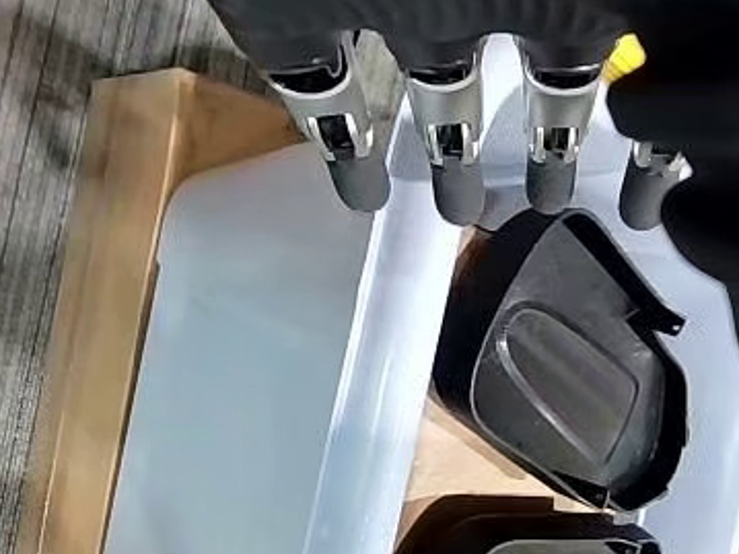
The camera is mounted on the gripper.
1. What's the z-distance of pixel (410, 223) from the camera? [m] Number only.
0.20
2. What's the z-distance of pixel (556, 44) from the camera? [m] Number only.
0.12
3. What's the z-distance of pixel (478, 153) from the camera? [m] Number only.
0.16
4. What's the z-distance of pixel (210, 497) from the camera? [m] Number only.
0.31
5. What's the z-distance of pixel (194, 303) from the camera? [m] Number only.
0.37
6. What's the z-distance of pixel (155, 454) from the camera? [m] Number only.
0.38
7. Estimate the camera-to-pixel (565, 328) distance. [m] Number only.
0.36
